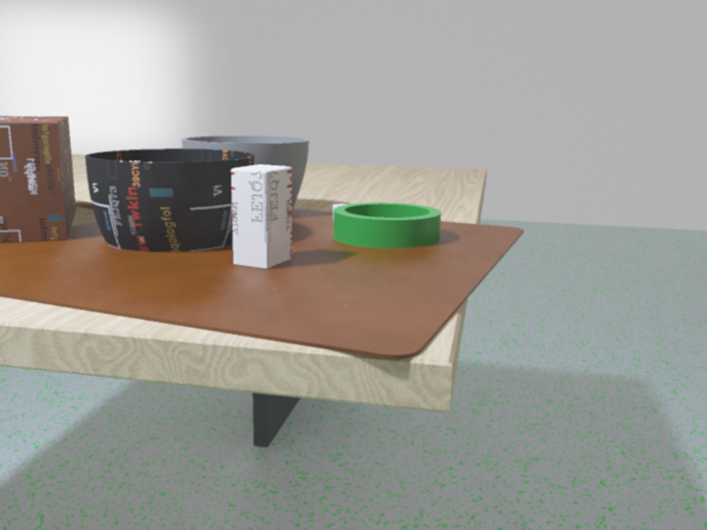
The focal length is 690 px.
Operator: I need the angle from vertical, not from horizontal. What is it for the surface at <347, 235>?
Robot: 0 degrees.
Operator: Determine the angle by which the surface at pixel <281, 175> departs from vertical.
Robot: 1 degree.
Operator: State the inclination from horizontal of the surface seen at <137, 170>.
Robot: 90 degrees.
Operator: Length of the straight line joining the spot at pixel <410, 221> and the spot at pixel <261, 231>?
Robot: 13.8 cm.
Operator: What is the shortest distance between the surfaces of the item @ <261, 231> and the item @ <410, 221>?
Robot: 7.2 cm.
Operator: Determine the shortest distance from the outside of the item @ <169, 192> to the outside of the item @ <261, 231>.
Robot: 3.4 cm.
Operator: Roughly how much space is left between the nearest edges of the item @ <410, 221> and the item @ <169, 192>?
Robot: 7.1 cm.
